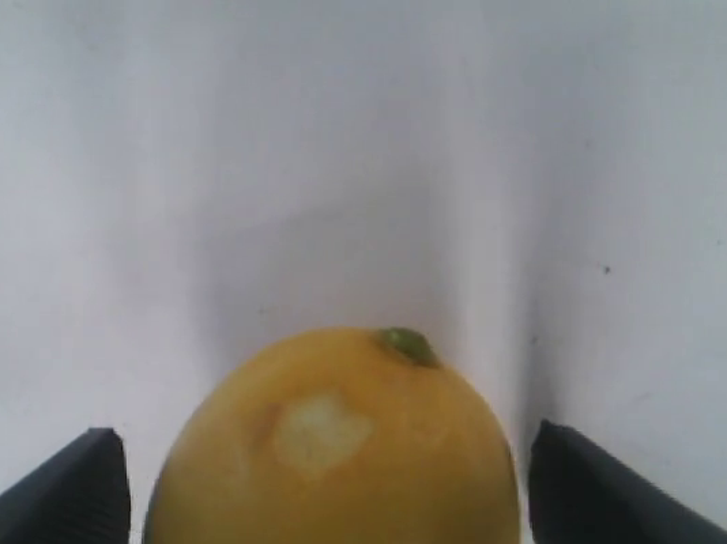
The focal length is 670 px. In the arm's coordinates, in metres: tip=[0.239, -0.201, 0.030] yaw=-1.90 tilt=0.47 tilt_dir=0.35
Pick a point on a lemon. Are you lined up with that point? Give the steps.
Lemon: at (330, 503)
Spot straight below the gripper: (330, 474)
Error right in the picture ≈ 0.011 m
Error up in the picture ≈ 0.006 m, after correcting for the viewing angle (in raw pixels, the point is below the landing spot)
Picture right, in the arm's axes = (cos(yaw), sin(yaw)) = (cos(-1.90), sin(-1.90)) = (-0.323, -0.946)
Picture up, in the arm's axes = (-sin(yaw), cos(yaw)) = (0.946, -0.323)
Move = error right × picture right + error up × picture up = 0.011 × (-0.323, -0.946) + 0.006 × (0.946, -0.323) = (0.002, -0.012) m
Target = tip + move = (0.239, -0.201) + (0.002, -0.012) = (0.241, -0.213) m
Length of the move = √(0.002² + (-0.012)²) = 0.012 m
Lined up (within 0.02 m)? 0.012 < 0.02, so yes
